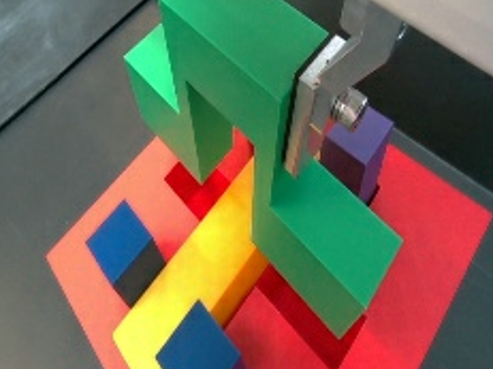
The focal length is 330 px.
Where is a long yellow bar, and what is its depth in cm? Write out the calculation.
Location: (184, 295)
Edge pixels: (169, 260), (235, 306)
Apparent size = √((235 - 169)² + (306 - 260)²) = 80 px
Real size ≈ 4.8 cm
Distance = focal length · real size / apparent size = 330 · 4.8 / 80 = 19.8 cm
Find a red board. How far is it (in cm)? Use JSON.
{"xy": [438, 252], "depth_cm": 21.3}
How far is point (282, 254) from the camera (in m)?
0.172
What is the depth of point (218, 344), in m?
0.158
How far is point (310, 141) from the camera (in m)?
0.125
